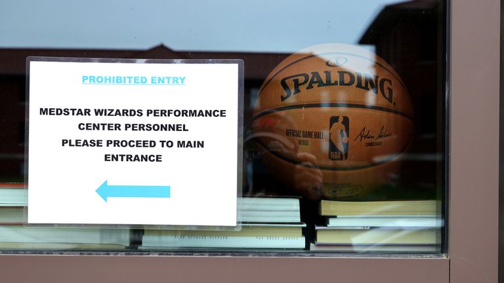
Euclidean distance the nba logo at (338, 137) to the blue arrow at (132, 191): 29.8 centimetres
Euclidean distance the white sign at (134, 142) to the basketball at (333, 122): 28.0 centimetres
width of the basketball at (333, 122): 22.9 centimetres
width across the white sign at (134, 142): 28.9 centimetres
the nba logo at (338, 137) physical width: 2.7 centimetres
